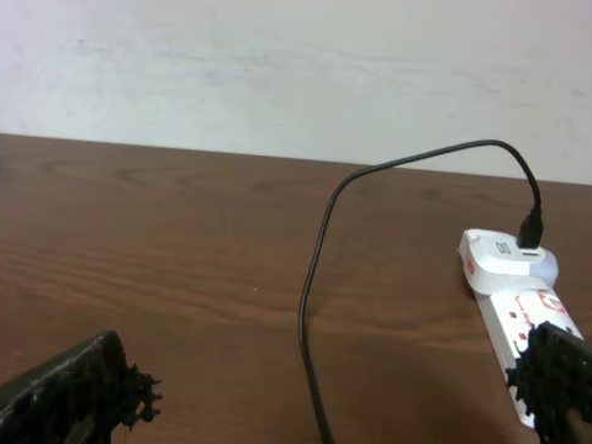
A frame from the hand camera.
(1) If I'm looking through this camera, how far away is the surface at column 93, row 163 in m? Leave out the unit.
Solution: 0.594
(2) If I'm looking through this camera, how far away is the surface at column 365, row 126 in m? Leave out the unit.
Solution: 0.583
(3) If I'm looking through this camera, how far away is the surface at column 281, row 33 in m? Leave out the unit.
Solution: 0.538
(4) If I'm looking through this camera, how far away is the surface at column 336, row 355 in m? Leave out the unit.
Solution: 0.302
